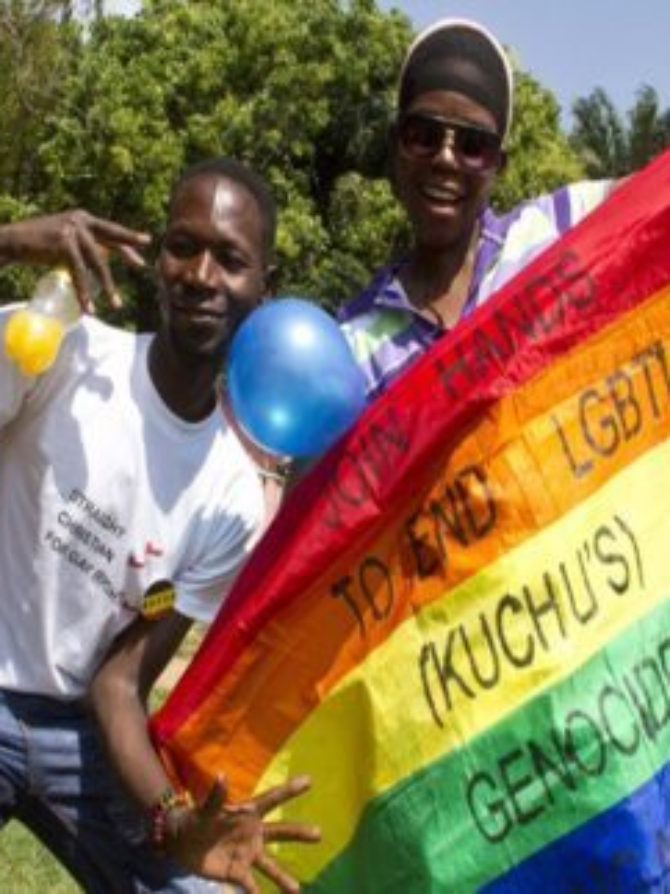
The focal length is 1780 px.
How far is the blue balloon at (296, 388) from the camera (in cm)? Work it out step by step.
Edge pixels: (296, 297), (296, 460)
True size ≈ 28.6 cm
Size in the image = 460 - 297 = 163 px
Depth = focal length × true size / size in the image = 1780 × 28.6 / 163 = 312.3 cm
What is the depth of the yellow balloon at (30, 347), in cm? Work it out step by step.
Edge pixels: (31, 308), (31, 376)
True size ≈ 11.9 cm
Size in the image = 376 - 308 = 68 px
Depth = focal length × true size / size in the image = 1780 × 11.9 / 68 = 311.5 cm
